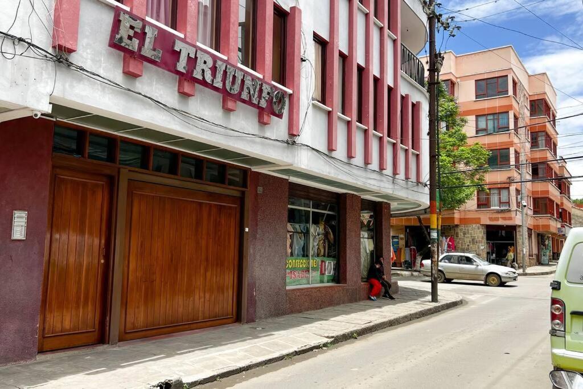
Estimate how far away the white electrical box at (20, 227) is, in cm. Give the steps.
Endpoints: (20, 210), (18, 240)
True span ~ 40.3 cm
Span in pixels = sqrt((20 - 18)**2 + (240 - 210)**2) = 30 px
Focal length ~ 490 px
Depth = focal length * true span / span in pixels = 490 * 40.3 / 30 = 658.2 cm
